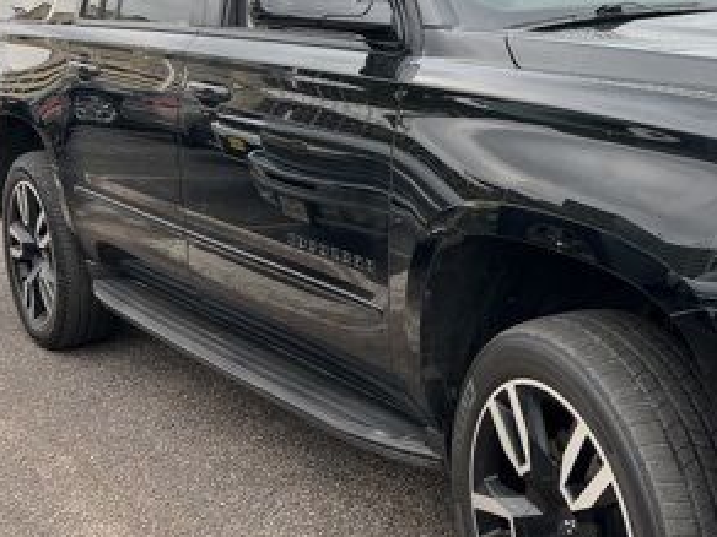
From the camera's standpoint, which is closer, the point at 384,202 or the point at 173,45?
the point at 384,202

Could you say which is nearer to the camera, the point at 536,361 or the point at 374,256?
the point at 536,361

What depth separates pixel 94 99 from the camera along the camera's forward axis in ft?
15.2

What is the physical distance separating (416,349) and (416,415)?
244 millimetres

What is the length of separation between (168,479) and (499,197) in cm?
193

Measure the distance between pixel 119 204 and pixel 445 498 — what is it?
1.66 metres

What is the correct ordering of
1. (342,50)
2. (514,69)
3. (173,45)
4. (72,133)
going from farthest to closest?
(72,133), (173,45), (342,50), (514,69)

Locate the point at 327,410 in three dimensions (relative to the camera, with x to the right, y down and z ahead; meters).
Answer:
(-0.08, 0.38, 3.33)

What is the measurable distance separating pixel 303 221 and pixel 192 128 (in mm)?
757

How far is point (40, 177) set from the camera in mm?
5251

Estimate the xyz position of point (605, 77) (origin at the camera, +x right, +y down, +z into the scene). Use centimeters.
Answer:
(50, -39, 245)

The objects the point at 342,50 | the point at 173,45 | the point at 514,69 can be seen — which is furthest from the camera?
the point at 173,45

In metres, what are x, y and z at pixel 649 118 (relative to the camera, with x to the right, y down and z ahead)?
(0.55, -0.28, 2.24)

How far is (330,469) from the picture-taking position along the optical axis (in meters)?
4.01

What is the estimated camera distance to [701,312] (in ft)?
6.72

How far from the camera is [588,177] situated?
2.32 meters

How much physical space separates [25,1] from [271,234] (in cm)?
274

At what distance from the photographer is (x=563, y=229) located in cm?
237

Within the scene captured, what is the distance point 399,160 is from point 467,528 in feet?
2.82

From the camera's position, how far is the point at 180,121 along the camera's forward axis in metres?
3.95

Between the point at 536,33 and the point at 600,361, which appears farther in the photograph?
the point at 536,33

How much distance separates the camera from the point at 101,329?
5.39 m

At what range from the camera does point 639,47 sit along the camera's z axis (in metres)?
2.47
